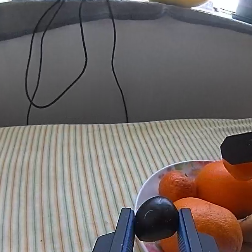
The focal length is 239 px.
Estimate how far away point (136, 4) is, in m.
0.40
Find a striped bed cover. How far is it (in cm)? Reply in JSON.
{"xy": [5, 206], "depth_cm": 22.3}
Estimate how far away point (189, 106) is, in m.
0.58
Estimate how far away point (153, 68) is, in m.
0.49
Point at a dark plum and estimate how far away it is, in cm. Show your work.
Position in the image: (156, 218)
Edges: (151, 197), (160, 240)
Size in pixels = √((160 − 151)² + (240 − 197)²) = 44 px
Actual size ≈ 2.2 cm
Distance from the camera = focal length × actual size ÷ size in pixels = 239 × 2.2 ÷ 44 = 12.0 cm
